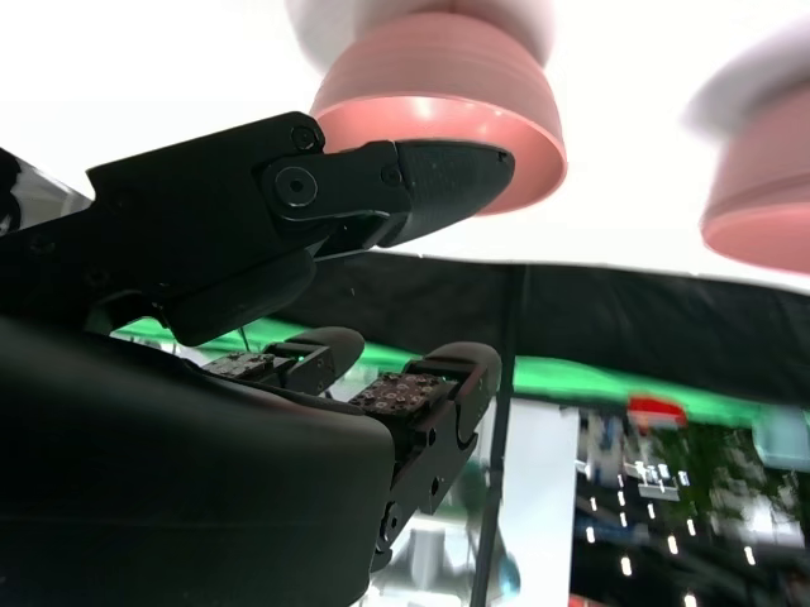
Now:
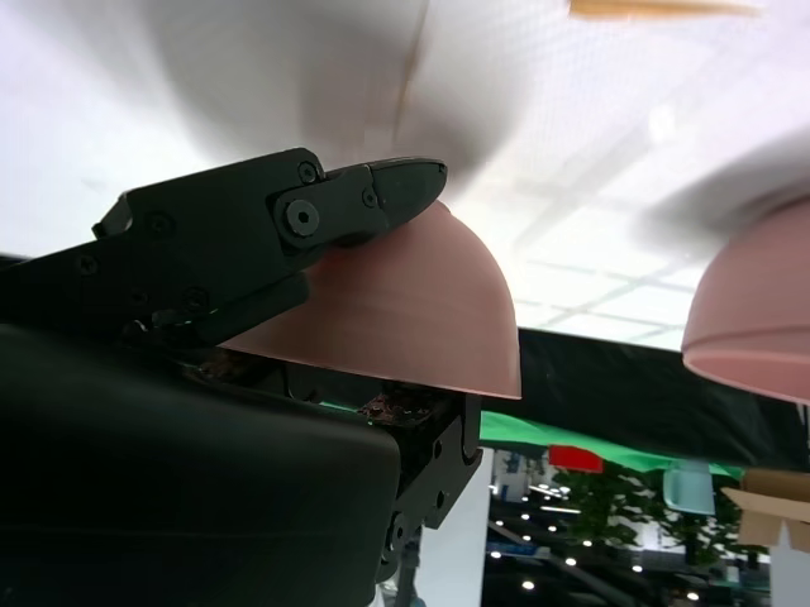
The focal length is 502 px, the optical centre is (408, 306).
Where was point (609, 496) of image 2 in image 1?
[709, 468]
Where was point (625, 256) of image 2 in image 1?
[662, 171]
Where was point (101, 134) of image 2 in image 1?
[228, 107]
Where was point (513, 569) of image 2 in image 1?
[609, 554]
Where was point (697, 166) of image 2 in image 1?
[697, 69]
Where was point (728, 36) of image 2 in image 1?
out of view
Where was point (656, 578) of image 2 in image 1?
[771, 560]
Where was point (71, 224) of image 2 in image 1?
hidden
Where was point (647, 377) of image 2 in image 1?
[728, 322]
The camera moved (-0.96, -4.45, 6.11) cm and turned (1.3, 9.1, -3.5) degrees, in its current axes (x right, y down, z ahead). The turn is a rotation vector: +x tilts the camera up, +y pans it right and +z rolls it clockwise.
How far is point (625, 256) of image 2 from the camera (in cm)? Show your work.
Match in image 1: (662, 171)
Lens distortion: small
Without the rotation = (662, 171) rotated by (-1.3, -9.1, 3.5) degrees = (574, 204)
Shift in y = 204 - 256 = -52 px
Pixels from centre = 204 - 306 = -102 px
Depth = (focal length * move down - pixels from centre * move ahead) / shift = (502 * (-4.45) - (-102) * 6.11) / (-52) = (-2233.9 - (-623.22)) / (-52) = -1610.68 / (-52) = 31.0 cm
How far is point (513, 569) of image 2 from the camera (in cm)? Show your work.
Match in image 1: (609, 554)
Lens distortion: small
Without the rotation = (609, 554) rotated by (-1.3, -9.1, 3.5) degrees = (508, 565)
Shift in x = 508 - 513 = -5 px, too small to triangulate
Depth ~ 443.5 cm
